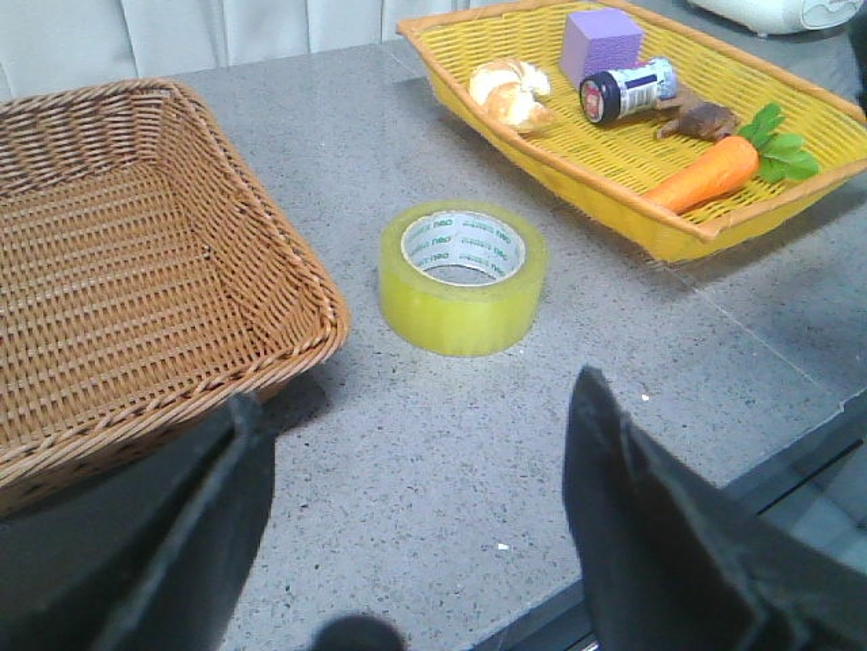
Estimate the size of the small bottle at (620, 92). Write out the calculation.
Actual size ≈ 9.1 cm
Edge pixels: (581, 103), (677, 78)
Size in the image = √((677 − 581)² + (103 − 78)²) = 99 px
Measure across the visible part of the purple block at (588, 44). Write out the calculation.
Actual size ≈ 8.2 cm
Edge pixels: (560, 55), (637, 26)
Size in the image = √((637 − 560)² + (55 − 26)²) = 82 px
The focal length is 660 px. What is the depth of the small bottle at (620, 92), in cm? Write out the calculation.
Distance = focal length × actual size ÷ size in the image = 660 × 9.1 ÷ 99 = 60.7 cm
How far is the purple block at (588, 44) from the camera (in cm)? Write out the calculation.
Distance = focal length × actual size ÷ size in the image = 660 × 8.2 ÷ 82 = 66.0 cm
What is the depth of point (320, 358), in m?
0.330
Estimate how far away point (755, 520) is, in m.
0.078
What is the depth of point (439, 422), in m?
0.387
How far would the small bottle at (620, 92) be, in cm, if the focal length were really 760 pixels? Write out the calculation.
Distance = focal length × actual size ÷ size in the image = 760 × 9.1 ÷ 99 = 69.9 cm
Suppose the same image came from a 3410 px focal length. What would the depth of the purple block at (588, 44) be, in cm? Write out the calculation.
Distance = focal length × actual size ÷ size in the image = 3410 × 8.2 ÷ 82 = 341.0 cm
